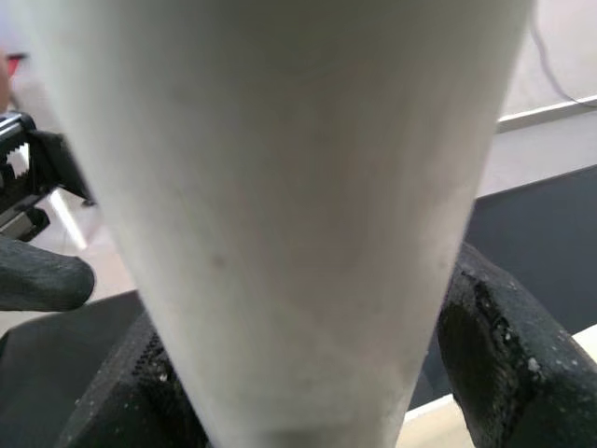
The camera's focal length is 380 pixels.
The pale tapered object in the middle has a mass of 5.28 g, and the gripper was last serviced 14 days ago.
<question>From the point @ (280, 187), how far is the point at (61, 284) in cm?</question>
<answer>About 10.4 centimeters</answer>
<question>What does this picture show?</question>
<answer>A pale, tapered, cup-like object fills the middle of the view between dark gripper fingers, with black surfaces and a light floor behind it.</answer>
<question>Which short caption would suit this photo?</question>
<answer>A close-up of a pale tapered object between dark gripper fingers.</answer>
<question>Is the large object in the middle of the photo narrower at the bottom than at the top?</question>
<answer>Yes, it tapers downward.</answer>
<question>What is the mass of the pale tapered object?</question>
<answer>The pale tapered object has a mass of 5.28 g.</answer>
